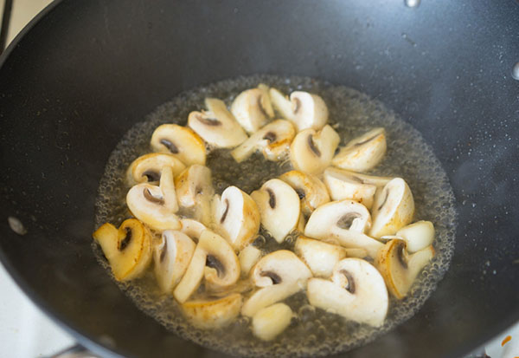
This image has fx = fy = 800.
From where the picture was taken, the white mushroom slice located at (352, 292) is about 16.2 inches away.
The white mushroom slice located at (352, 292) has a width of 1.7 inches.
